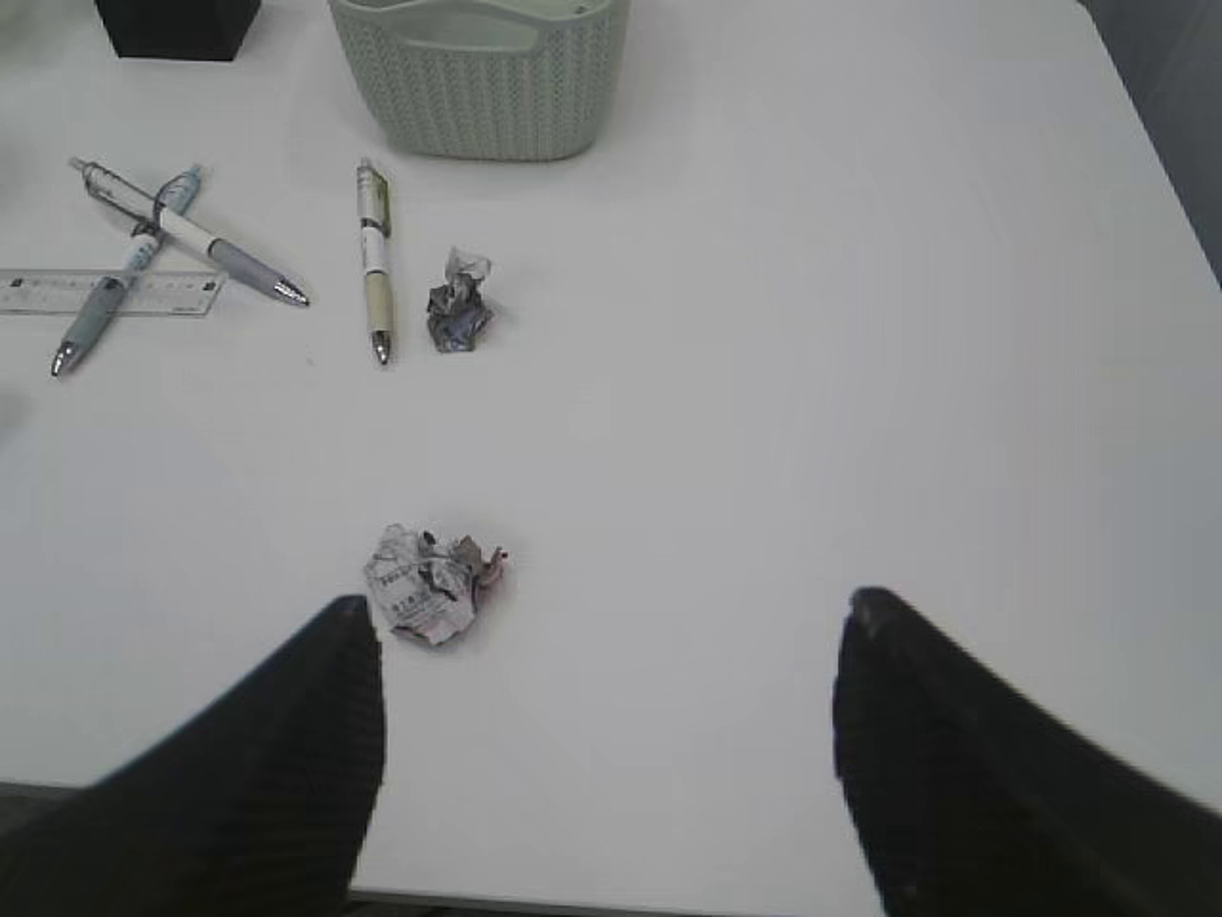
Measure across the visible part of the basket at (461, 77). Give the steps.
Physical size: about 13.4 cm
Edge pixels: (358, 80), (615, 80)
Apparent size = 615 - 358 = 257 px
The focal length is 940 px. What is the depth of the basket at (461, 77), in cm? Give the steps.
Depth = focal length * physical size / apparent size = 940 * 13.4 / 257 = 49.0 cm
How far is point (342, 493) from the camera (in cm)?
39.2
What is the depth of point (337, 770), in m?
0.101
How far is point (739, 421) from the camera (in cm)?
42.0
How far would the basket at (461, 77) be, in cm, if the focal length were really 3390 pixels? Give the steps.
Depth = focal length * physical size / apparent size = 3390 * 13.4 / 257 = 176.8 cm
